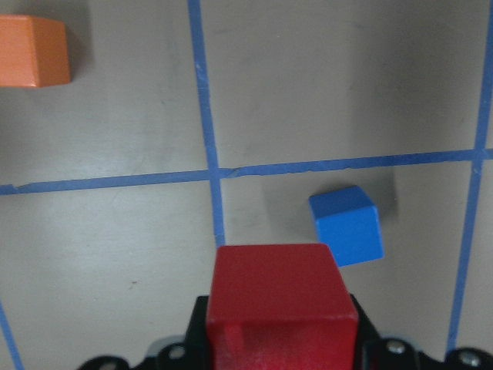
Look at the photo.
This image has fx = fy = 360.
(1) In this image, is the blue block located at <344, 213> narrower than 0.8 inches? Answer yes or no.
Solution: No
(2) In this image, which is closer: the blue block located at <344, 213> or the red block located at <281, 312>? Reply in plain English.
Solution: Of the blue block located at <344, 213> and the red block located at <281, 312>, the lower depth value goes to the red block.
